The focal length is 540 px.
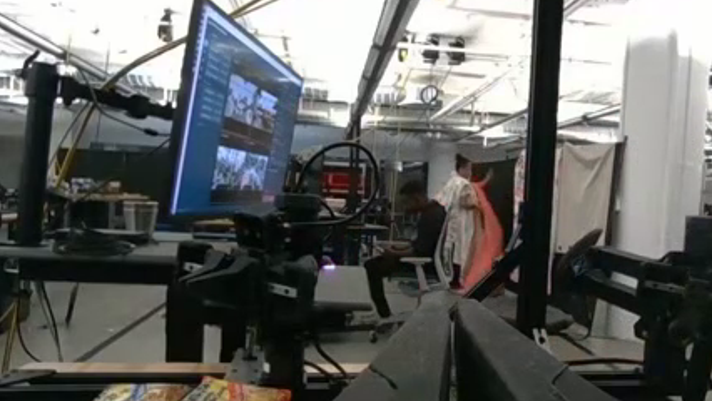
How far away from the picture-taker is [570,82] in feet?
16.363

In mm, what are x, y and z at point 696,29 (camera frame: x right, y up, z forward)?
(2551, 1289, 3890)

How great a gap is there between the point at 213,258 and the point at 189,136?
500 mm

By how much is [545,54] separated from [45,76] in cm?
101.1

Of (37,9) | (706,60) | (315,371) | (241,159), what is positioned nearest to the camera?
(315,371)

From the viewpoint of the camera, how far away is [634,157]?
4088 mm

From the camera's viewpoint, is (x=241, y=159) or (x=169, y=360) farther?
(x=241, y=159)

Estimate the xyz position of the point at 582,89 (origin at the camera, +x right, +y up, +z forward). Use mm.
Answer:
(2139, 1049, 4983)

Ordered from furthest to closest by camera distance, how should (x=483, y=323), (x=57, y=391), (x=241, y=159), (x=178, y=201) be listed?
(x=241, y=159) → (x=178, y=201) → (x=57, y=391) → (x=483, y=323)

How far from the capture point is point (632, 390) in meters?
0.759

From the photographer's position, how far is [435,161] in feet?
18.431

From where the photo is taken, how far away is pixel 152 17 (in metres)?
5.061

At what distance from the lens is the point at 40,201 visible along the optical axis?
47.80 inches

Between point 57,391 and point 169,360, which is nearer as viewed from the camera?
point 57,391

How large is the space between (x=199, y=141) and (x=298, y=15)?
160.72 inches

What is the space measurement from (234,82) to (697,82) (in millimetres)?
4044

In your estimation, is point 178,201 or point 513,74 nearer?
point 178,201

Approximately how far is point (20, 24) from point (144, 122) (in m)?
4.626

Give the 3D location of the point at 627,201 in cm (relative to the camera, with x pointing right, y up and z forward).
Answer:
(214.7, -0.4, 410.4)

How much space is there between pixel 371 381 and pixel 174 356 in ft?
3.934

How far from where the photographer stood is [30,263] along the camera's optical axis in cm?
115.8

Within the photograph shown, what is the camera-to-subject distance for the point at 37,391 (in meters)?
0.724

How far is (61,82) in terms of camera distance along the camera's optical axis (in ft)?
3.994
